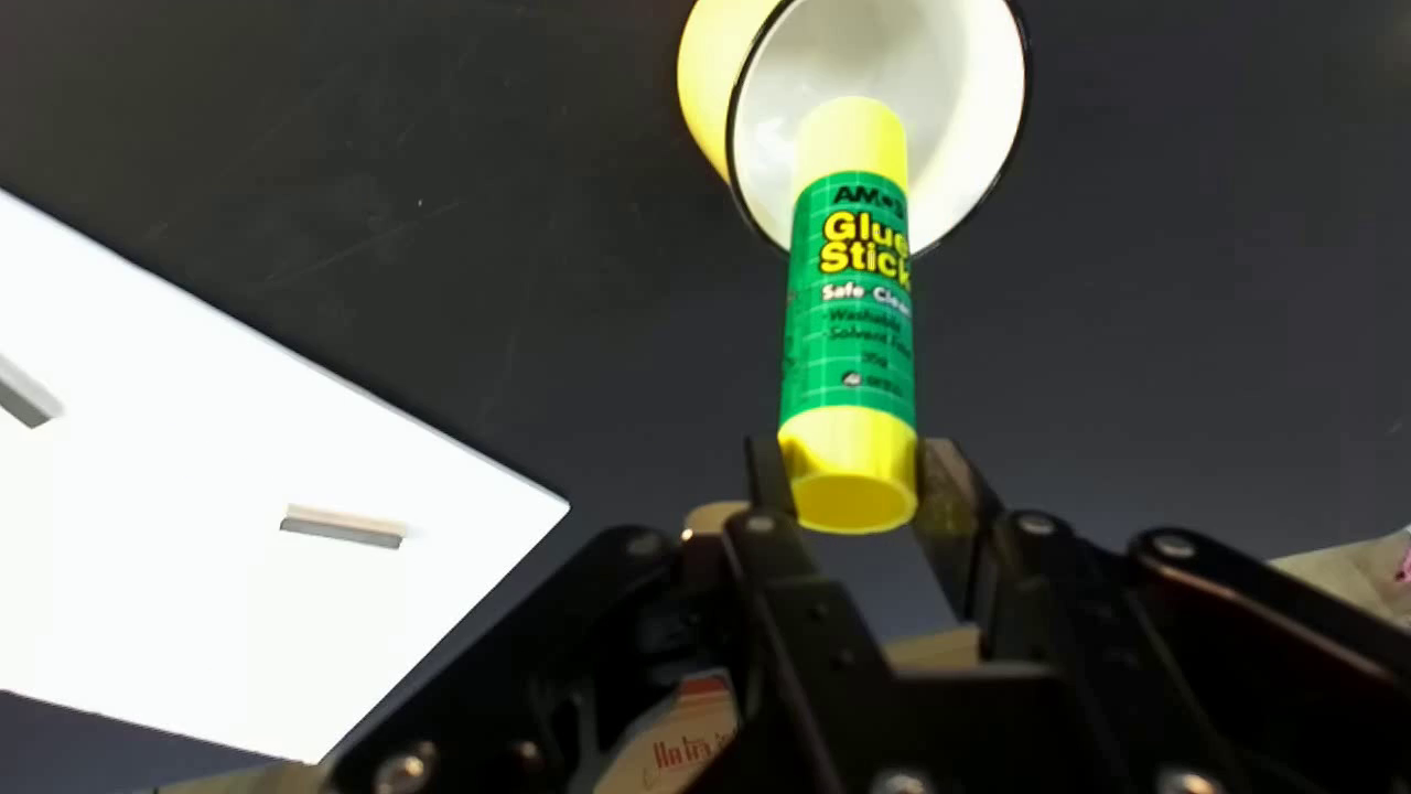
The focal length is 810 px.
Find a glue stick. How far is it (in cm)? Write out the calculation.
Pixel: (850, 371)
Edge pixels: (786, 315), (912, 315)
Size in pixels = 912 - 786 = 126 px
Real size: about 2.7 cm
Distance from the camera = focal length * real size / size in pixels = 810 * 2.7 / 126 = 17.4 cm
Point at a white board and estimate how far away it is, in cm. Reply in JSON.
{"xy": [223, 630], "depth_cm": 36.9}
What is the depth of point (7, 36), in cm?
23.7
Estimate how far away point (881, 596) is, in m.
0.49
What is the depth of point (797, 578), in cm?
10.6
